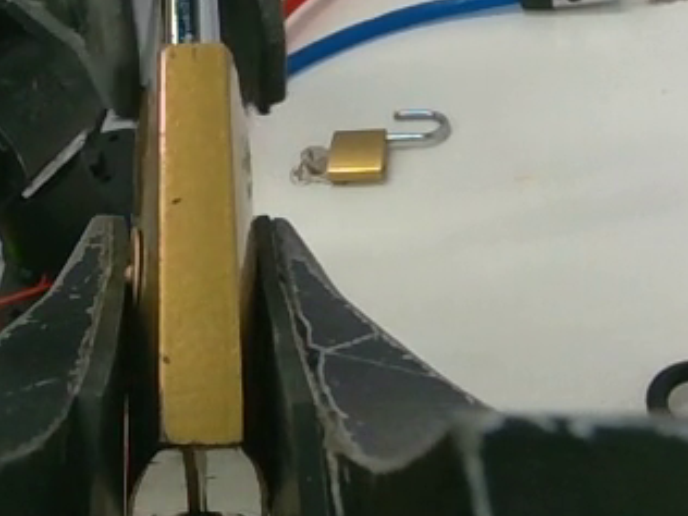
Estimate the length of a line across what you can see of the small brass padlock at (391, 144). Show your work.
Real size ≈ 9.5 cm
Edge pixels: (292, 179), (449, 125)
Apparent size = sqrt((449 - 292)^2 + (179 - 125)^2) = 166 px
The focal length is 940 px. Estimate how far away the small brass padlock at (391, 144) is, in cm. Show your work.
Distance from the camera = focal length * real size / apparent size = 940 * 9.5 / 166 = 53.8 cm
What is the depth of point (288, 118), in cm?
59.3
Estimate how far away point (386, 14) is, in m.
0.637
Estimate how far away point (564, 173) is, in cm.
49.2
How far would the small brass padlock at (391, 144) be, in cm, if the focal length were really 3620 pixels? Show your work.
Distance from the camera = focal length * real size / apparent size = 3620 * 9.5 / 166 = 207.2 cm
